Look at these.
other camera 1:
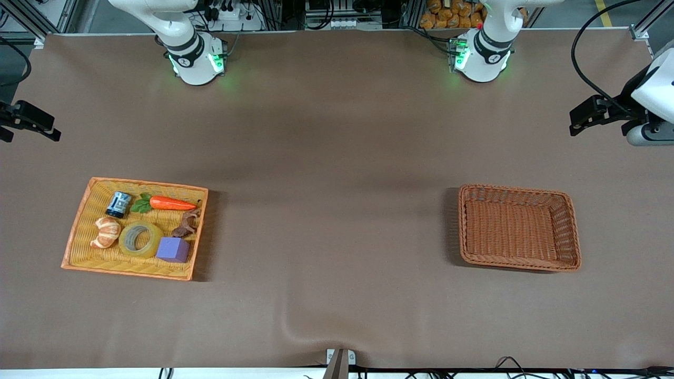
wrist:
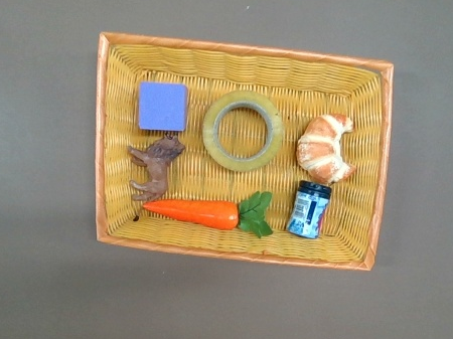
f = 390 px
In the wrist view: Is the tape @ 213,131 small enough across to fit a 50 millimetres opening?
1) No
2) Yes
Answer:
1) No
